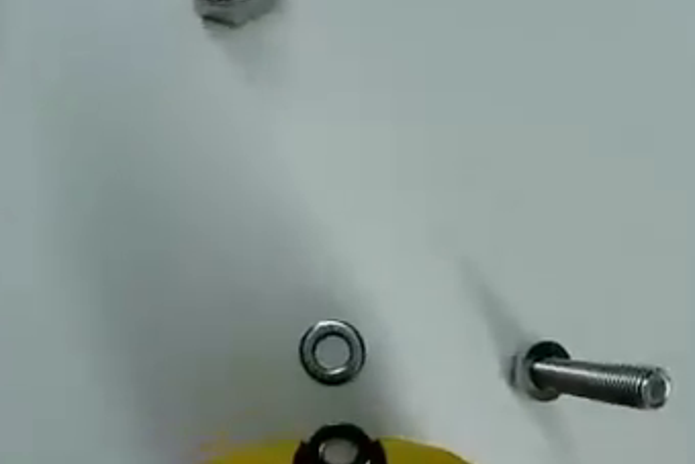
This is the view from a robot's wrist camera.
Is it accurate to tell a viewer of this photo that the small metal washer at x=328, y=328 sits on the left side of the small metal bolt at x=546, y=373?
Yes
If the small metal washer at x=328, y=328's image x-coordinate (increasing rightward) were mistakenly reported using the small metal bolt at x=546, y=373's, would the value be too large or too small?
Too large
